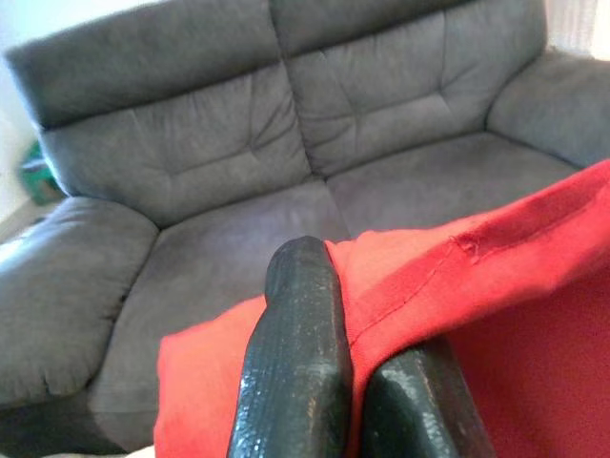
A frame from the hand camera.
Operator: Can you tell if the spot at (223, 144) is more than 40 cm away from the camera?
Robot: Yes.
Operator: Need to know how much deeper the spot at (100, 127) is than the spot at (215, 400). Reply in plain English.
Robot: Just about 86.4 cm.
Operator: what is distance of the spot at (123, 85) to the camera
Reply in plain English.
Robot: Around 91.5 cm.
